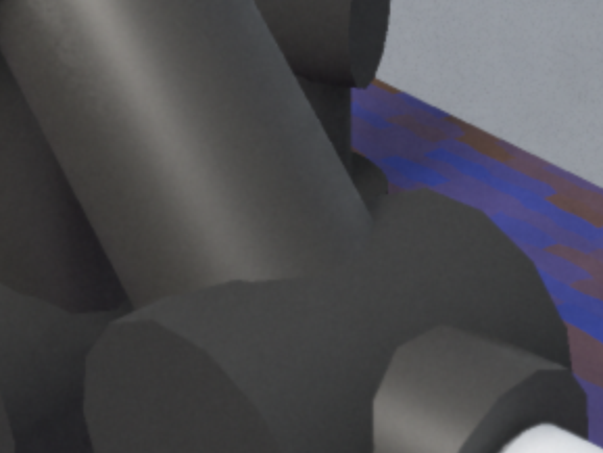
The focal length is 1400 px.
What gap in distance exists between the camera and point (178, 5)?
42.6 cm

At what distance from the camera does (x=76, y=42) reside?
0.43 m

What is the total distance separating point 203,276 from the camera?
0.41 metres

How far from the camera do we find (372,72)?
953 millimetres
